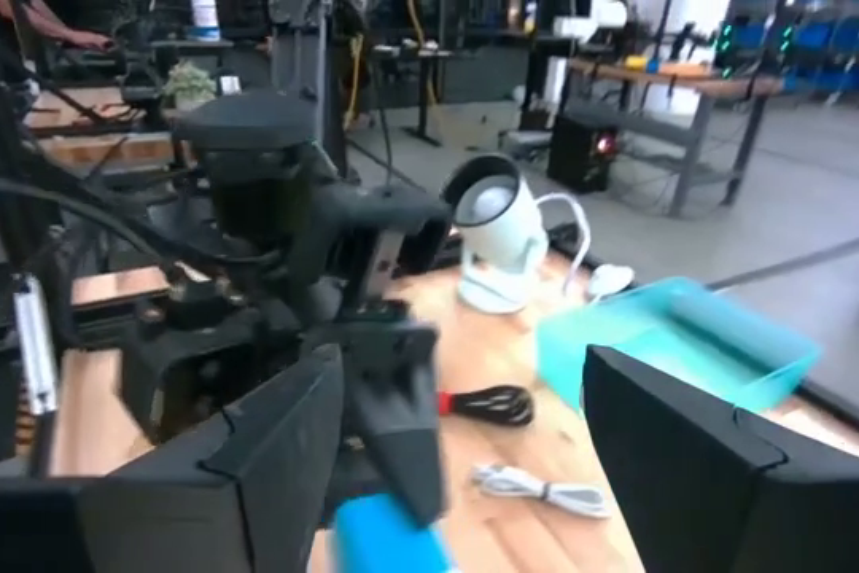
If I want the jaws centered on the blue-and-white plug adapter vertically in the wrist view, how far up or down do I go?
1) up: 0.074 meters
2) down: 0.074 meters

2

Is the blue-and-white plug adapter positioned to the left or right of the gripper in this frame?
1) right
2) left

2

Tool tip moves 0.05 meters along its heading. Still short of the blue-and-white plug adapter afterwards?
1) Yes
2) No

2

